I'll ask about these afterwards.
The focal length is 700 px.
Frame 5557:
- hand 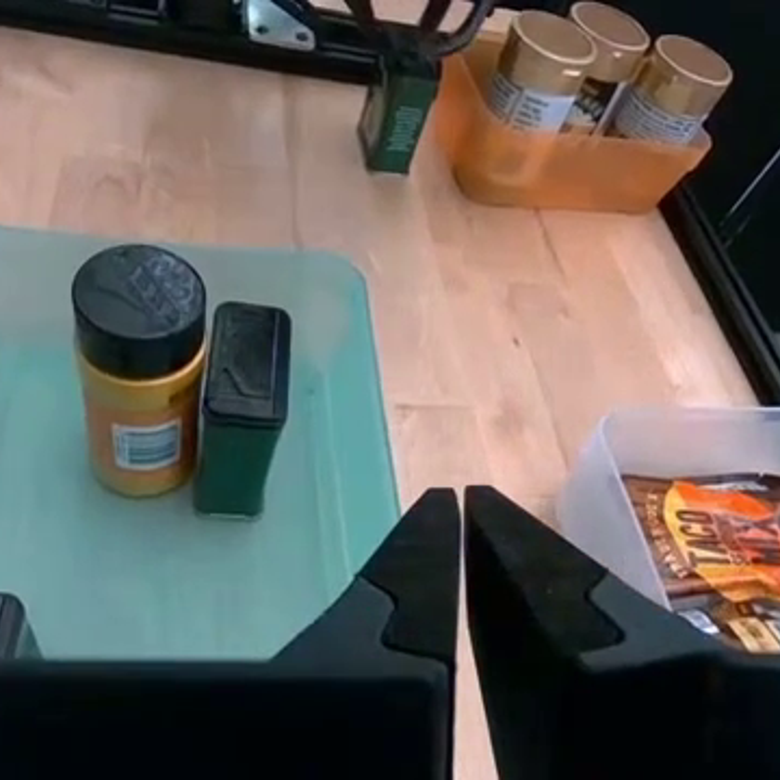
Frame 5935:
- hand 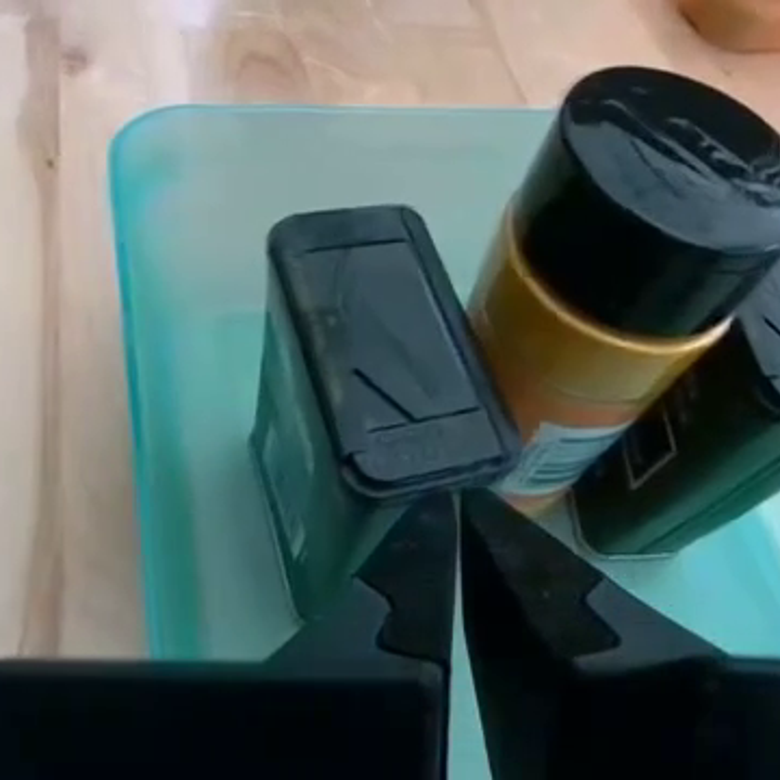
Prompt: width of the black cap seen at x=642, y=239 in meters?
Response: ~0.040m

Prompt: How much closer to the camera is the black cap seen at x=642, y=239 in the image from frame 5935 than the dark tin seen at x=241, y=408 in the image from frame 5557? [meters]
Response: 0.153m

